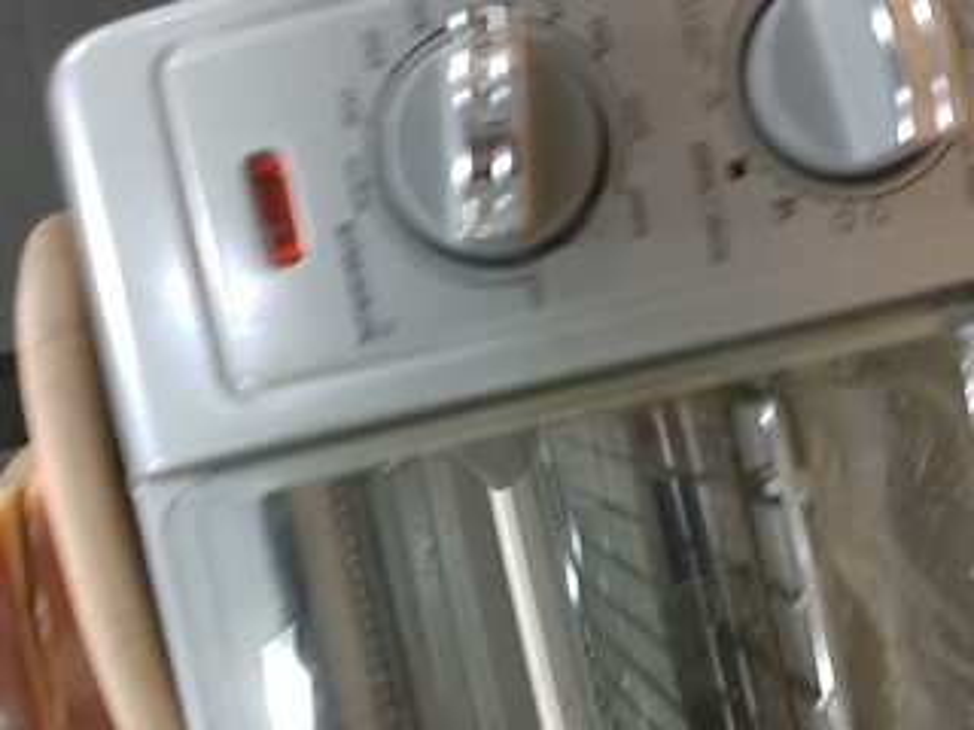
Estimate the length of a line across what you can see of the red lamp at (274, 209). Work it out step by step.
Real size: about 1.9 cm
Endpoints: (263, 152), (286, 265)
Size in pixels = sqrt((286 - 263)^2 + (265 - 152)^2) = 115 px
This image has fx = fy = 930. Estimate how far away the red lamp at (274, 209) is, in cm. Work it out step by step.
Distance from the camera = focal length * real size / size in pixels = 930 * 1.9 / 115 = 15.4 cm
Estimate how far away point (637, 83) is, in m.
0.156
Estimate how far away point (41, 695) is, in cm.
21.2
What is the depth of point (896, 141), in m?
0.143
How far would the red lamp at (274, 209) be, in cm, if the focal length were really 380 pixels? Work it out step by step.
Distance from the camera = focal length * real size / size in pixels = 380 * 1.9 / 115 = 6.3 cm
